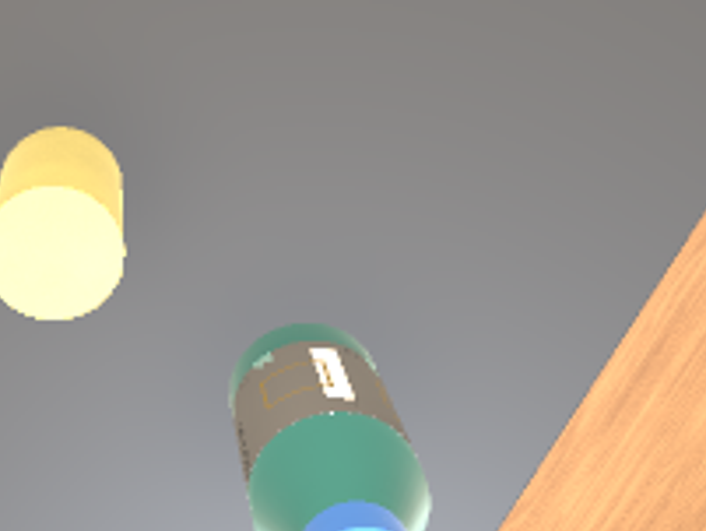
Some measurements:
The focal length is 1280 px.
Please compute the straight-line distance between the bottle @ (328,469) and the surface at (602,167). I need it in mm. Roughly is fine. -> 144
What depth does the camera see the cylinder @ (57,226) at? I need it in mm. Roughly is fine. -> 348
Compare the surface at (156,363) with the bottle @ (328,469): which one is closer to the camera? -> bottle @ (328,469)
Depth to the surface at (331,318), please. I need it in mm. Roughly is fine. -> 443
Estimate the distance between the camera and the surface at (602,167). I need it in mm. Roughly is fine. -> 441
Let me know the depth of the surface at (532,93). I need it in mm. Roughly is fine. -> 427
